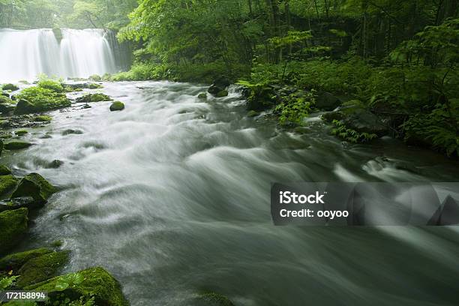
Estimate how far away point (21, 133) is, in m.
7.281
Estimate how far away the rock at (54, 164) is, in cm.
528.1
